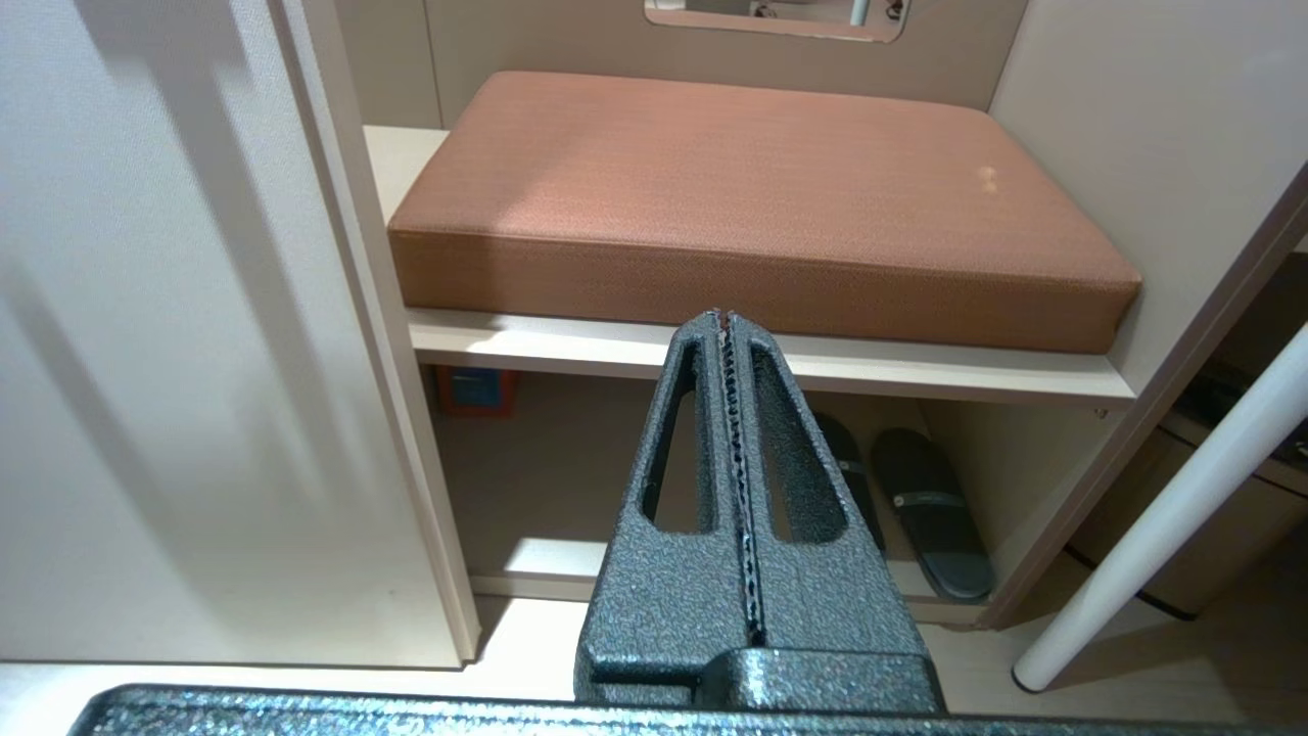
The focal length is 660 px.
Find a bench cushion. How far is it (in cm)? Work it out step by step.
Pixel: (634, 200)
Edges: (413, 184), (1101, 232)
Apparent size = sqrt((1101 - 413)^2 + (232 - 184)^2) = 690 px
Actual size ≈ 67.0 cm
Depth = focal length * actual size / apparent size = 660 * 67.0 / 690 = 64.1 cm
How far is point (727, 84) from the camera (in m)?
0.907
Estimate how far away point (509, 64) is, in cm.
90.2
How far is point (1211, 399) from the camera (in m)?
0.813
